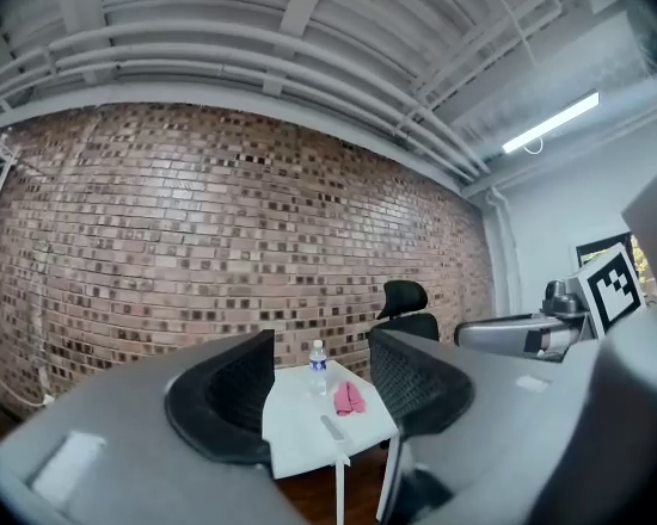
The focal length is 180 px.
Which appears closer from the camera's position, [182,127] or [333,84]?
[182,127]

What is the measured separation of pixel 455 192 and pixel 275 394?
284.3 cm

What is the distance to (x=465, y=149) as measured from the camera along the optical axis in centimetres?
143.9

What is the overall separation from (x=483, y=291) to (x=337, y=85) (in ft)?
9.482

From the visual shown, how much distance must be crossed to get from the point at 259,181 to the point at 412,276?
1287 millimetres

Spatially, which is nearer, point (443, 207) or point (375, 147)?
point (375, 147)

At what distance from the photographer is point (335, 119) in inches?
49.76

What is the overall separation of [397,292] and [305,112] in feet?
4.747

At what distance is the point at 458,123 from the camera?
1247 mm

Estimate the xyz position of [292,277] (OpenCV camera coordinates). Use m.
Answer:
(-0.192, 0.080, 0.938)

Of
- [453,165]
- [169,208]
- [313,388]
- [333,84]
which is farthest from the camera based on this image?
[453,165]

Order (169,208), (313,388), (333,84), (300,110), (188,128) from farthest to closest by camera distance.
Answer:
(300,110), (333,84), (188,128), (169,208), (313,388)

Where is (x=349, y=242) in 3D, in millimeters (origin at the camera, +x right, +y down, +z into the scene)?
(134, -125, 1135)

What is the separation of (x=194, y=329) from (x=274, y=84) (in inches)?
65.41

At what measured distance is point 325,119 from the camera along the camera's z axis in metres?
1.217

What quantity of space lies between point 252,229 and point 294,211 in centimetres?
26.2

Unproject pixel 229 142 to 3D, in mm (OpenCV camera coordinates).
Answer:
(-590, -715, 856)

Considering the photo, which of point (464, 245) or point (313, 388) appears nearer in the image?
point (313, 388)

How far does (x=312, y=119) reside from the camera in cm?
115.5

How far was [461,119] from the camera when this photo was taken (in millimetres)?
1203

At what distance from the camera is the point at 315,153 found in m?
1.124

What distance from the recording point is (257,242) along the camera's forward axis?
0.876 meters

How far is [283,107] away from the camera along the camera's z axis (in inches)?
41.50
